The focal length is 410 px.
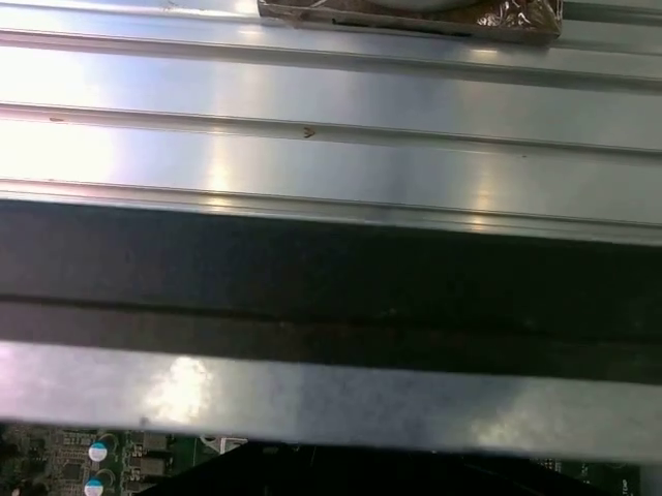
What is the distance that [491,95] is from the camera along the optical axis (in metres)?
0.220

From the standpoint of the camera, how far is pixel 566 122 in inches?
8.63

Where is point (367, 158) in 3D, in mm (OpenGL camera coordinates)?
(21, 49, -216)

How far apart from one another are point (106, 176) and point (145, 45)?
0.074 meters

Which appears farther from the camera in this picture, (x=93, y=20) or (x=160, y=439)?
(x=93, y=20)

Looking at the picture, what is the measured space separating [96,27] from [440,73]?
0.610 ft

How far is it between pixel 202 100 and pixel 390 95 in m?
0.100

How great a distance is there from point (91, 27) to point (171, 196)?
0.334ft

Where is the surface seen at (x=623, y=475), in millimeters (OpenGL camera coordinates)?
(130, -99, -180)

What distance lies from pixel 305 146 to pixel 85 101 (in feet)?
0.388

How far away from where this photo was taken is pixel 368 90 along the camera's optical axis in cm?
21.9

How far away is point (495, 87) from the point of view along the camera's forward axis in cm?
22.1

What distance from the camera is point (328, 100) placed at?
21.8cm

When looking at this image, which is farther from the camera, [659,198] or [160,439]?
[659,198]

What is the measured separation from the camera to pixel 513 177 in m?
0.216

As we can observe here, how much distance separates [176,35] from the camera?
0.714 feet

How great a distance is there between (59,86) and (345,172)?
158 millimetres

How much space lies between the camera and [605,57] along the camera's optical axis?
0.222m

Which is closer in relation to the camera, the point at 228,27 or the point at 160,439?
the point at 160,439

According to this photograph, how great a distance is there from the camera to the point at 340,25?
0.724 feet

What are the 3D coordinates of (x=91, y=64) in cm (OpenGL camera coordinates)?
(-12.6, 10.0, -21.6)
